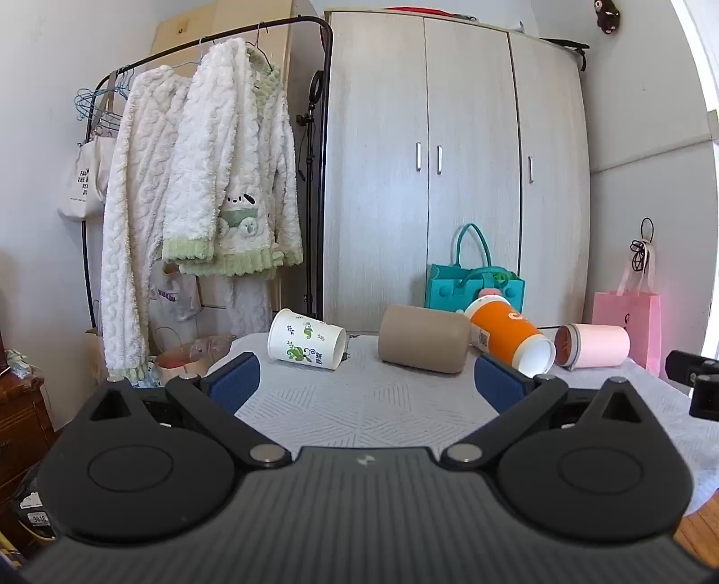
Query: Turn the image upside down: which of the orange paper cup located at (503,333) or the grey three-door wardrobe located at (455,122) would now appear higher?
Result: the orange paper cup
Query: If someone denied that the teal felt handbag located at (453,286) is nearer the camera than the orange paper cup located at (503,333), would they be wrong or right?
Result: right
